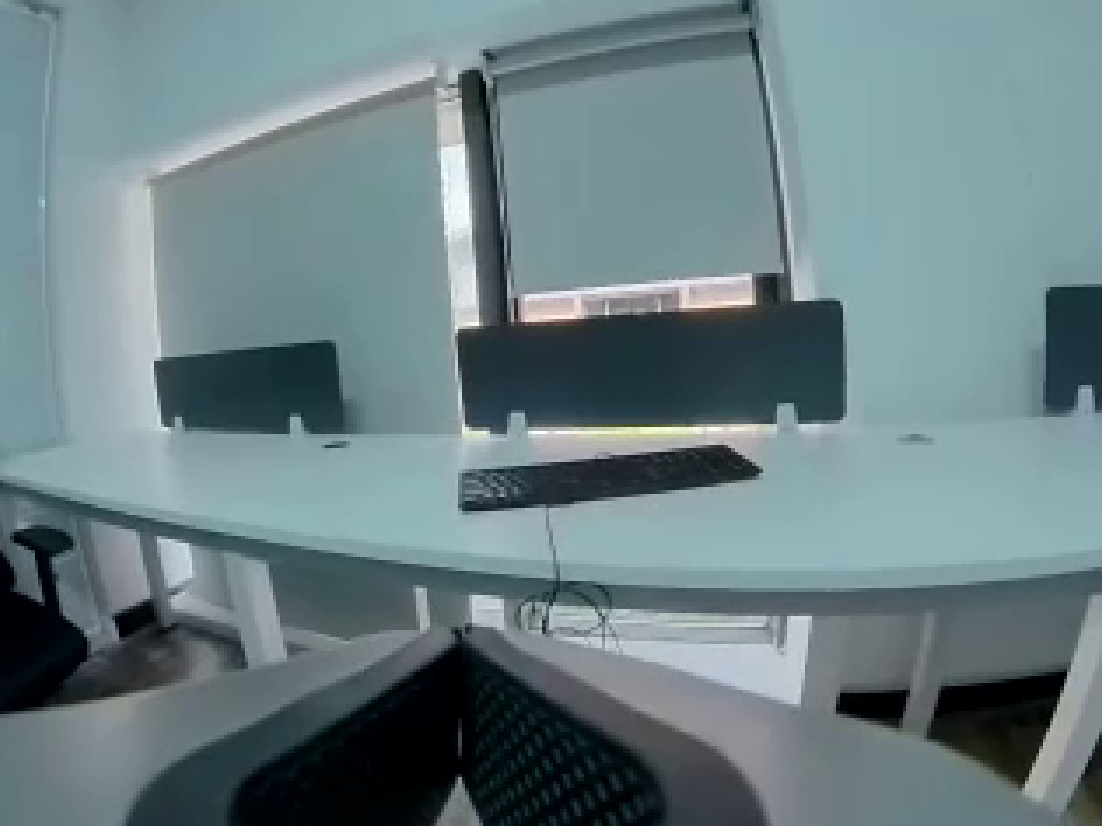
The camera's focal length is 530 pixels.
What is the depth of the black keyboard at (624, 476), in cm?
78.3
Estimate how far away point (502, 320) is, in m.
1.422
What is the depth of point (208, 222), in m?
1.679
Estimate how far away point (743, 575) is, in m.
0.470
